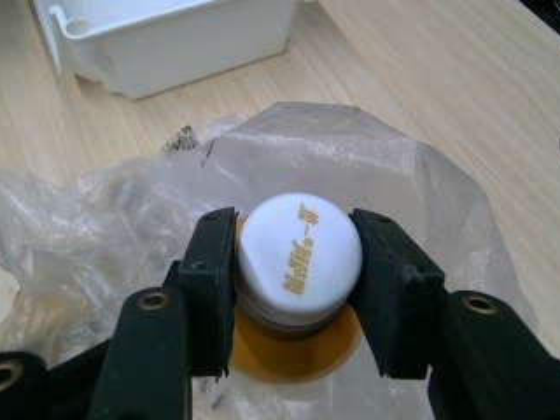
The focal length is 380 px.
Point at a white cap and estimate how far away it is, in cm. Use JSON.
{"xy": [300, 242], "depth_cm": 8.6}
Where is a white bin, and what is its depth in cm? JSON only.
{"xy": [142, 46], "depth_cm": 26.6}
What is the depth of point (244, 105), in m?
0.322
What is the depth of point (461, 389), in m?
0.061
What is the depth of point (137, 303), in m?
0.067
